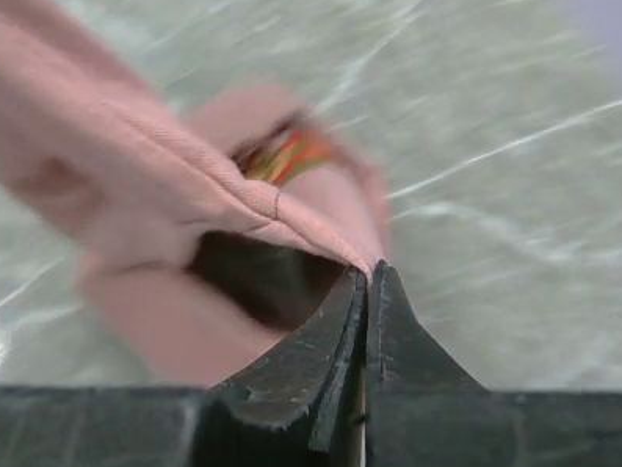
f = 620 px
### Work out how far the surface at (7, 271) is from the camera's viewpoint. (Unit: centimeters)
Looks like 49.7 cm.

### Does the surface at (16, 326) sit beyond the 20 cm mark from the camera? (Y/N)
Y.

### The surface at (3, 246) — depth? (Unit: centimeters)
It's 49.9 cm away.

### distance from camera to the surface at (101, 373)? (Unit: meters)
Around 0.495 m.

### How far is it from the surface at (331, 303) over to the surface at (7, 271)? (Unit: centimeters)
roughly 44.5 cm

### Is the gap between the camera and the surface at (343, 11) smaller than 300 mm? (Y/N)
N.

